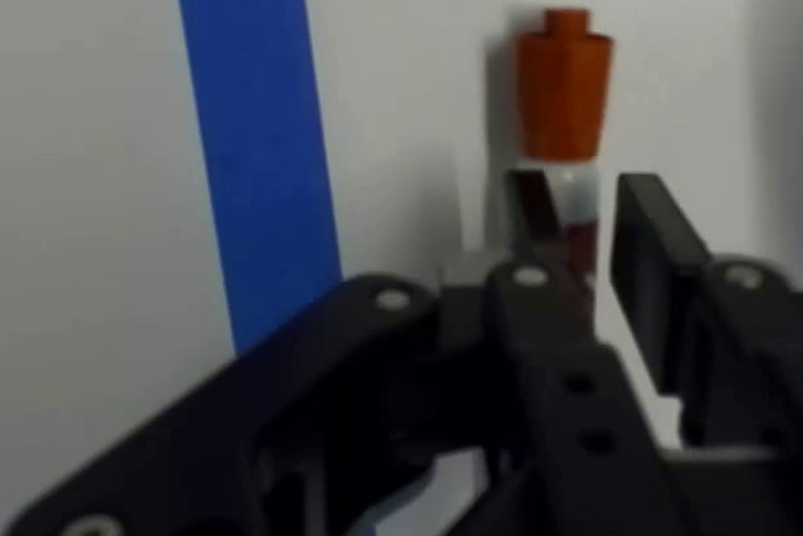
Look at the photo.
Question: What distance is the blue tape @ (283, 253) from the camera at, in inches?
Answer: 7.6 in

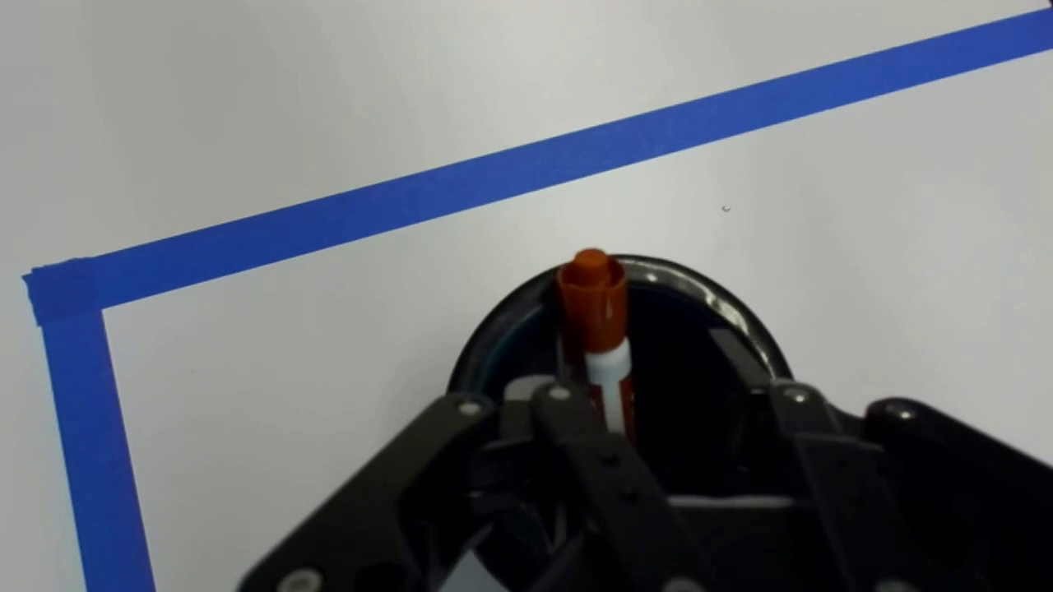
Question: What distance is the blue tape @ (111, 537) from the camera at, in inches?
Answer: 9.1 in

